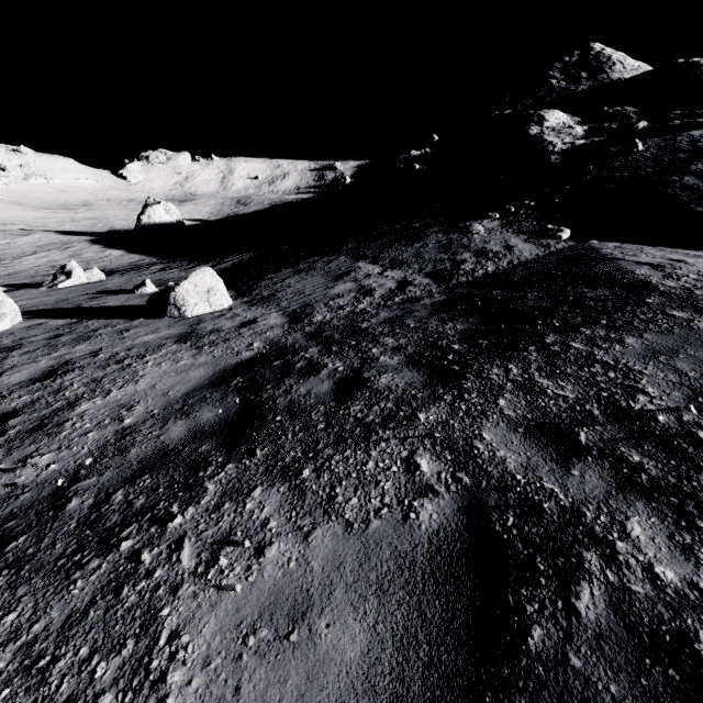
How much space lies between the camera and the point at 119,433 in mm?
3719

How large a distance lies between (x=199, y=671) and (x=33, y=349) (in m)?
7.58

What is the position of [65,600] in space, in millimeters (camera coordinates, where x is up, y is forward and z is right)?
(-1367, 1931, -1572)

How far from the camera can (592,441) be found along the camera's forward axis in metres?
2.54

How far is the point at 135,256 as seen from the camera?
91.6 feet

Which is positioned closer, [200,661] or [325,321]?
[200,661]

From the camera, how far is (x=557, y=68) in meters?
36.1

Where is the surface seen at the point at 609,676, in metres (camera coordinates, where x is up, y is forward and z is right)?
(-1.29, 1.39, 1.02)

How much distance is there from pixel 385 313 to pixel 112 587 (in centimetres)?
562

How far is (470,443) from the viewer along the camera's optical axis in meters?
2.70

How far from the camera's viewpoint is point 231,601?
183 centimetres

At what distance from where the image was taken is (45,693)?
1.56 m

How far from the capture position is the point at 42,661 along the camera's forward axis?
1.67 m

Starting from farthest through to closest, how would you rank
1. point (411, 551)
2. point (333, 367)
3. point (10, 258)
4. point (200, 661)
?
1. point (10, 258)
2. point (333, 367)
3. point (411, 551)
4. point (200, 661)

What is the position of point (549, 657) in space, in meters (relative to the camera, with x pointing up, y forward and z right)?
(-1.28, 1.47, 0.83)

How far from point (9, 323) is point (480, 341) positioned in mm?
10843

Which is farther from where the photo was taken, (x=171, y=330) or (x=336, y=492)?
(x=171, y=330)

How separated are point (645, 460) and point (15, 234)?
51260 millimetres

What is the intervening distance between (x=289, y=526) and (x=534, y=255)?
413 inches

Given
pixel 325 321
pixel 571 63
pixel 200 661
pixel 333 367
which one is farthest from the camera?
pixel 571 63

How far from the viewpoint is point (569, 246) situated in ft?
34.8

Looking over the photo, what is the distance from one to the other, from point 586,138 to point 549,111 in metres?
3.66
